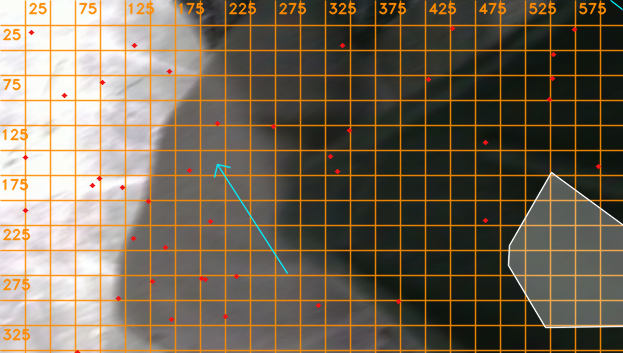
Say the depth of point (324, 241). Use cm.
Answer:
9.1 centimeters
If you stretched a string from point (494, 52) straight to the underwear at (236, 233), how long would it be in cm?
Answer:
5.3 centimeters
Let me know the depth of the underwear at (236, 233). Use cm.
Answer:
11.2 centimeters
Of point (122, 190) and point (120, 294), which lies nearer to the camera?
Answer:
point (120, 294)
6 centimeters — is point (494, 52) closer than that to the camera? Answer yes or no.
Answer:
no
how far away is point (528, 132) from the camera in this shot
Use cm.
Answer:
7.6 centimeters
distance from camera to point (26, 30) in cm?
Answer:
15.7 centimeters
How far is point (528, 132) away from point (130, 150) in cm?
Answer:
10.0 centimeters
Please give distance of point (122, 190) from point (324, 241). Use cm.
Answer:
7.4 centimeters
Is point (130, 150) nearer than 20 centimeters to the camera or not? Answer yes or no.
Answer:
yes
